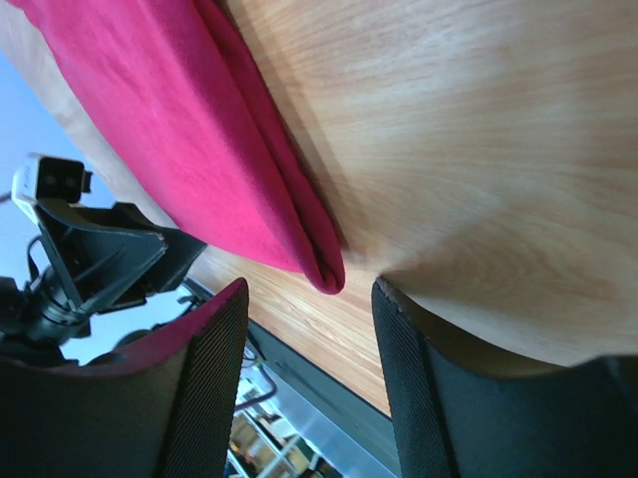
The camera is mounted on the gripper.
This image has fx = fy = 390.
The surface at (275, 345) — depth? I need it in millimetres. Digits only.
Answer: 400
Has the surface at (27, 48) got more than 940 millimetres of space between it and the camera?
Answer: No.
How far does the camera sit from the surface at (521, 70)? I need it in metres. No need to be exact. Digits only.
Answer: 0.06
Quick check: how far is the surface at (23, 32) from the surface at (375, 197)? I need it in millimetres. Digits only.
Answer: 416
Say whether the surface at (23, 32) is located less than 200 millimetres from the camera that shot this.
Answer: No.
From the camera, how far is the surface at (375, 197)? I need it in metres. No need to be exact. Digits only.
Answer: 0.12
